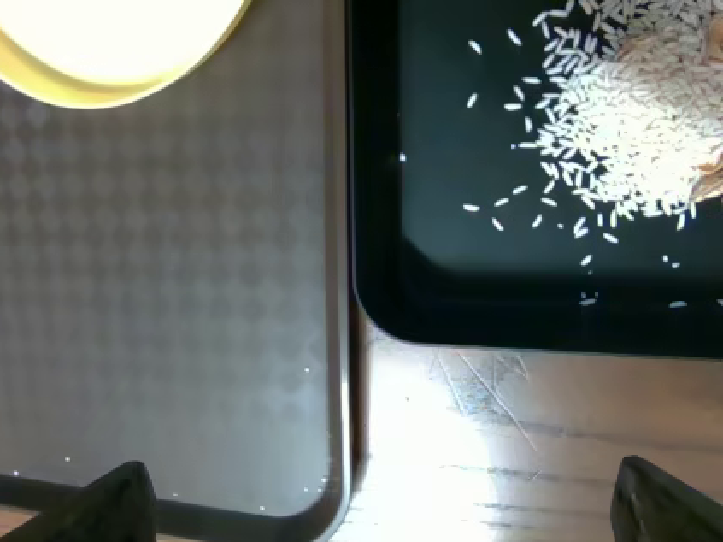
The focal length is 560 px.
how much do i slide the jaws over and up or down so they're lined up on the yellow-green plate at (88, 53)
In meters, please. 0.138 metres left, 0.071 metres up
